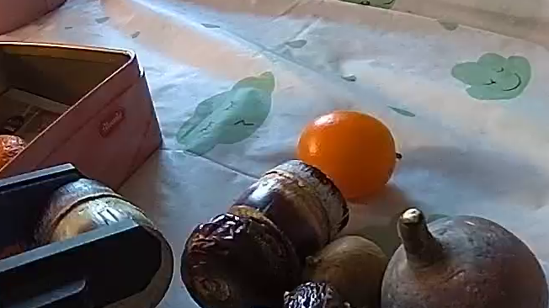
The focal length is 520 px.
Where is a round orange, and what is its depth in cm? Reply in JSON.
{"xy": [350, 146], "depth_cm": 19.5}
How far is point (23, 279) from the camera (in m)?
0.089
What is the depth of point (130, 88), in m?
0.217
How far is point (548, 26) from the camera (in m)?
0.307
